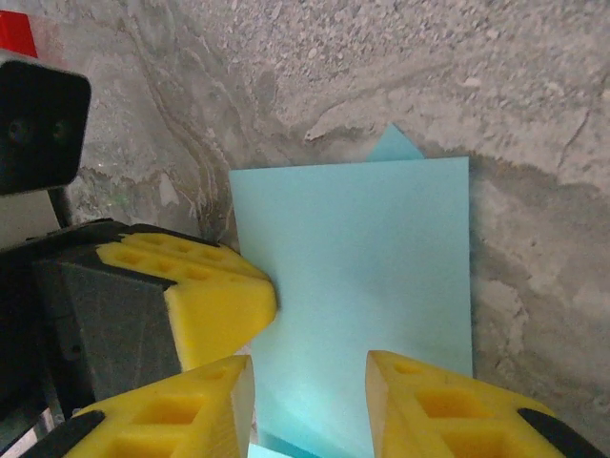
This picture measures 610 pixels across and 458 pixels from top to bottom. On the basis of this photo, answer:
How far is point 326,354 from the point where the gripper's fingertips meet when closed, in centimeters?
3.6

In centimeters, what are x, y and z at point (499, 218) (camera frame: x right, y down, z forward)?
(4.2, -0.2, 8.0)

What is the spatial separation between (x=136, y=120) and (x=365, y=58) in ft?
0.514

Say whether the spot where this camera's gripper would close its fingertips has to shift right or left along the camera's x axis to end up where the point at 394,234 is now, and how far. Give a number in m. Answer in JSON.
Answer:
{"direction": "right", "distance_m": 0.022}

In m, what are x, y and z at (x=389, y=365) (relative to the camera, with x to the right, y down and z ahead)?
(0.018, 0.030, 0.081)

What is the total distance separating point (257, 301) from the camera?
0.433 feet

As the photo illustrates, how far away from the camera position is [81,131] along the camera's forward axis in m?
0.146

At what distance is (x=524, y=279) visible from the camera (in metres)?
0.079

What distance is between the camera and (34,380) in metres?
0.126

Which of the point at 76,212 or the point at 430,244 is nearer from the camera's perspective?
the point at 430,244

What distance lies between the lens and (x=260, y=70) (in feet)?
0.409

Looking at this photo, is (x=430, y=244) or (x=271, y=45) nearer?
(x=430, y=244)

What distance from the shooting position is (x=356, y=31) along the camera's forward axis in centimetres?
9.5

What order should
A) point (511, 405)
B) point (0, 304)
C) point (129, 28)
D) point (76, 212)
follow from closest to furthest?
point (511, 405)
point (0, 304)
point (129, 28)
point (76, 212)

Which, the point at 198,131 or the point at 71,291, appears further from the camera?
the point at 198,131

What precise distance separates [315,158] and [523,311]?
2.73 inches

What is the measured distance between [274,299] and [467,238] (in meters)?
0.077

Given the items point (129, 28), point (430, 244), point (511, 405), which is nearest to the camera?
point (511, 405)

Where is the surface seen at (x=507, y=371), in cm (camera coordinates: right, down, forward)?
(4.7, 3.3, 8.6)

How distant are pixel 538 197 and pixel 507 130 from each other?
0.59 inches

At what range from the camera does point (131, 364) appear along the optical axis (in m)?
0.120

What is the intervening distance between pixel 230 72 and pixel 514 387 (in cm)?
13.2

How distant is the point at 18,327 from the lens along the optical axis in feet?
0.387

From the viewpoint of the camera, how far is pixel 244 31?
0.126 m

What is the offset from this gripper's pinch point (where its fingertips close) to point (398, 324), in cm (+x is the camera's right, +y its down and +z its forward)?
(2.5, -0.9, 1.0)

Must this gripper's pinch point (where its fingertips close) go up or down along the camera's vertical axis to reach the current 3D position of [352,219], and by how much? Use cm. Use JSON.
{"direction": "up", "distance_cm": 3.8}

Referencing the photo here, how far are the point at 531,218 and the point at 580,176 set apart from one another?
0.012 metres
